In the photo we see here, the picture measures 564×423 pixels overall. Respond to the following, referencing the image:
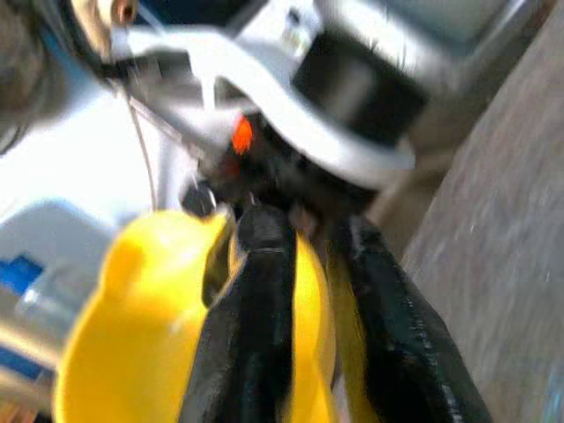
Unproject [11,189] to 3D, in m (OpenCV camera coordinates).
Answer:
(-0.366, -0.028, 0.472)

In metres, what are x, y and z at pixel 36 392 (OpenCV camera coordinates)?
(-0.223, 0.163, 0.316)

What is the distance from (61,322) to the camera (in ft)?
1.054

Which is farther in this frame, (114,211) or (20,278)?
(114,211)

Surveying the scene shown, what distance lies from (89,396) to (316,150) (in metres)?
0.145

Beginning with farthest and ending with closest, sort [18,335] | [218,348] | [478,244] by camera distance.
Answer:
[18,335]
[478,244]
[218,348]

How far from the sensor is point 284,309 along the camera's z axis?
0.061 m

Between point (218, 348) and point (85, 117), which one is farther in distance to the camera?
point (85, 117)

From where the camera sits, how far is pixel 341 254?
0.259 feet

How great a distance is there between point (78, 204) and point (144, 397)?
0.404m

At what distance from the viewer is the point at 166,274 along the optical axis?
0.668ft

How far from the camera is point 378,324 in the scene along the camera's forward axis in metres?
0.061

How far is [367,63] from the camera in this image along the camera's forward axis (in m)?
0.099

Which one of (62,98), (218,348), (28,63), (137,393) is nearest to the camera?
(218,348)

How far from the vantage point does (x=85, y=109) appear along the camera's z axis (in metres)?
0.508

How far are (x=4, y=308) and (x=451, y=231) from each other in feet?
1.244

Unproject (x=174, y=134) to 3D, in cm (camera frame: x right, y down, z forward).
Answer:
(-16.7, -11.3, 53.2)

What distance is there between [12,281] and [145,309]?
213 mm

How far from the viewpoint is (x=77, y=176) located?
0.502 m

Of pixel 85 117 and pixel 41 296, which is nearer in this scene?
pixel 41 296

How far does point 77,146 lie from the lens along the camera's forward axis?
1.650 ft

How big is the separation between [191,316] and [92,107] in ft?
1.433

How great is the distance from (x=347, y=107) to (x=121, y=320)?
0.161 metres
